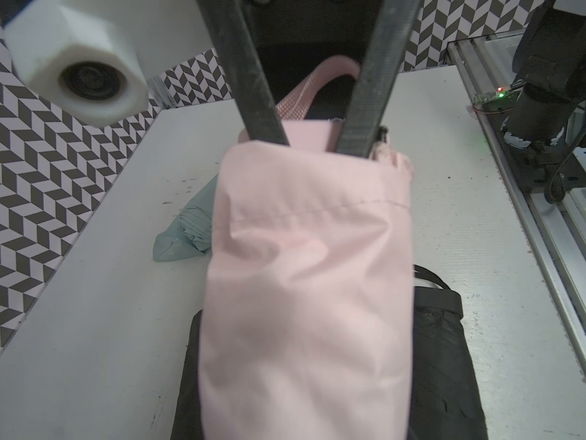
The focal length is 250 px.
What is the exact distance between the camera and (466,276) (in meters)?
0.268

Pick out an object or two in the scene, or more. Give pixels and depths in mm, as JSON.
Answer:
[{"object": "mint umbrella", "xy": [185, 235], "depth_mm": 349}]

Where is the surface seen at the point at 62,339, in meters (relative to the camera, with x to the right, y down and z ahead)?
(-0.320, 0.156, 0.332)

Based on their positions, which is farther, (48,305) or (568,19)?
(48,305)

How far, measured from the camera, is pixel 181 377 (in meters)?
0.268

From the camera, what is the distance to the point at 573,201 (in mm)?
290

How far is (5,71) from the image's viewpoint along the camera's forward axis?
0.410 metres

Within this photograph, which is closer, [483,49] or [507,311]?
[507,311]

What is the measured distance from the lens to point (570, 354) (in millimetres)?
216

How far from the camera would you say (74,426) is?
267mm

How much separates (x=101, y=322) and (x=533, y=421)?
0.485 meters

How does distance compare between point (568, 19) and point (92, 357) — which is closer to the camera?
point (568, 19)

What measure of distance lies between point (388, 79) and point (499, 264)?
0.299 meters

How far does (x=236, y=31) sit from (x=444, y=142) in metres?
0.395

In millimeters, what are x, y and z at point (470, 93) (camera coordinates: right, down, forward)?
(290, -194, 415)

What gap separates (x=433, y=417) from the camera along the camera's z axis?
0.186 metres

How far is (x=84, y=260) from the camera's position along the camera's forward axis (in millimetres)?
402

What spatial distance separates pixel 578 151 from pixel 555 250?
139 millimetres
